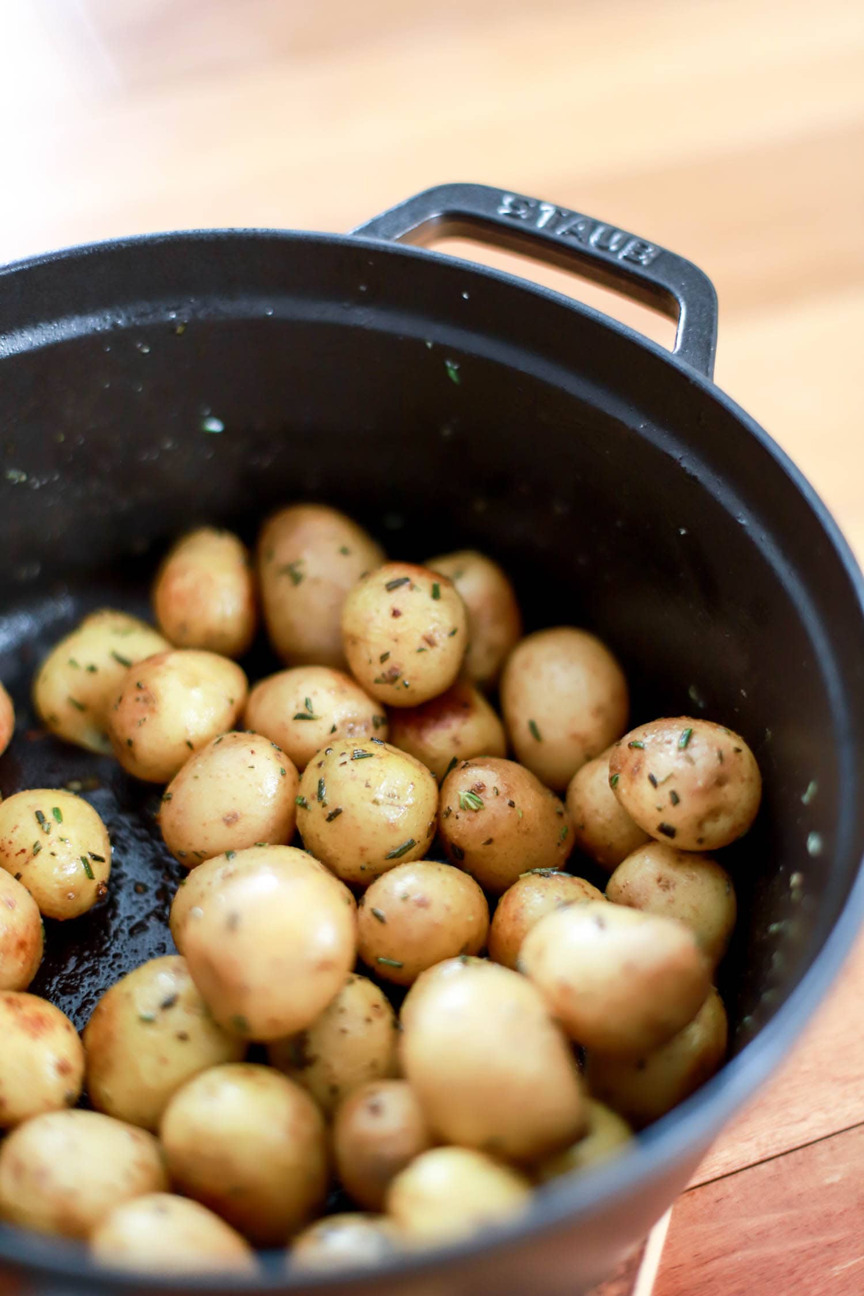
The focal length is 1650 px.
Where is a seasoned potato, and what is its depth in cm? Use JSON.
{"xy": [490, 1060], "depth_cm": 33.9}
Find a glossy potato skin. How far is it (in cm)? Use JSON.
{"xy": [311, 579], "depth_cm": 47.7}
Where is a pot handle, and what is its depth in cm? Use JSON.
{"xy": [569, 252], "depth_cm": 43.1}
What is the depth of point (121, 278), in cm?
44.9
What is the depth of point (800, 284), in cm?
57.9
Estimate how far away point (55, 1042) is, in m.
0.379
